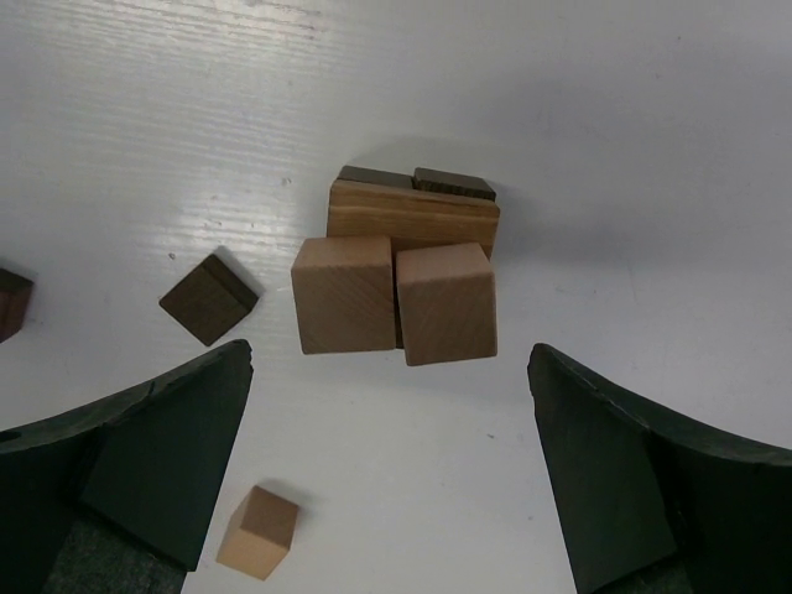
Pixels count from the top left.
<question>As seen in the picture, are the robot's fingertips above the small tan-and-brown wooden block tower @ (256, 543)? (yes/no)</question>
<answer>Yes</answer>
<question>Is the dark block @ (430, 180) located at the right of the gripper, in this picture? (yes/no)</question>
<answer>Yes</answer>
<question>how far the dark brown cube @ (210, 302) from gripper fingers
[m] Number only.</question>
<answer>0.102</answer>
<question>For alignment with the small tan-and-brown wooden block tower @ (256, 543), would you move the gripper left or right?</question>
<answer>left</answer>
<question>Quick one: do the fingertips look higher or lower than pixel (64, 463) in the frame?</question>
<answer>Higher</answer>
